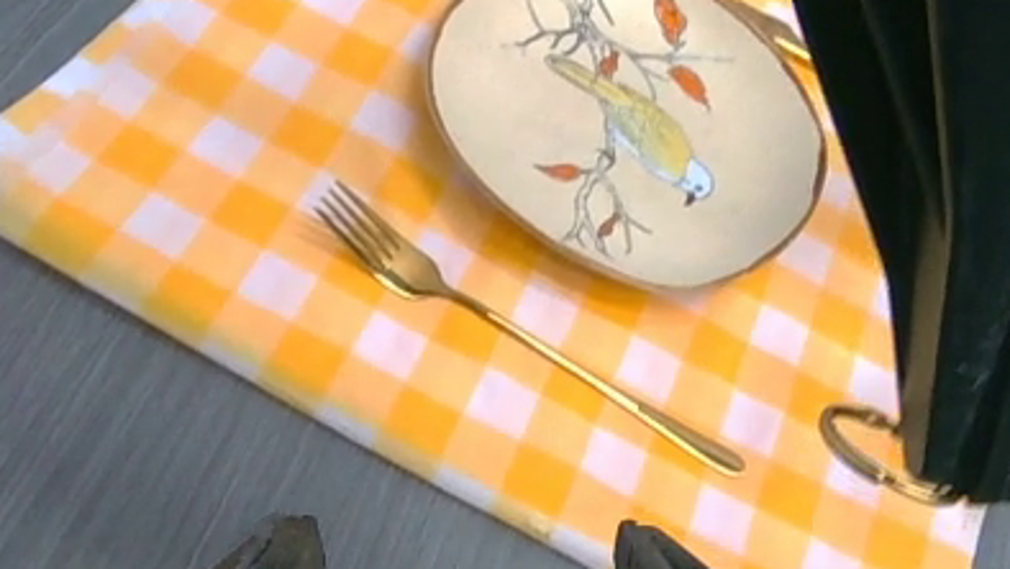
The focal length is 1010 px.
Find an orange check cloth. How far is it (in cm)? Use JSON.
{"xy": [162, 167], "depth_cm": 42.0}
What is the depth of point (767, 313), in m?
0.472
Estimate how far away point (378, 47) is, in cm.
47.3
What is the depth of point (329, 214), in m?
0.433
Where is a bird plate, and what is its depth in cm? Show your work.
Pixel: (606, 93)
Edges: (444, 19), (808, 213)
Size in the image = sqrt((808 - 444)^2 + (213 - 19)^2) = 412 px
Actual size ≈ 19.4 cm
Distance from the camera = focal length * actual size / size in the image = 1010 * 19.4 / 412 = 47.6 cm
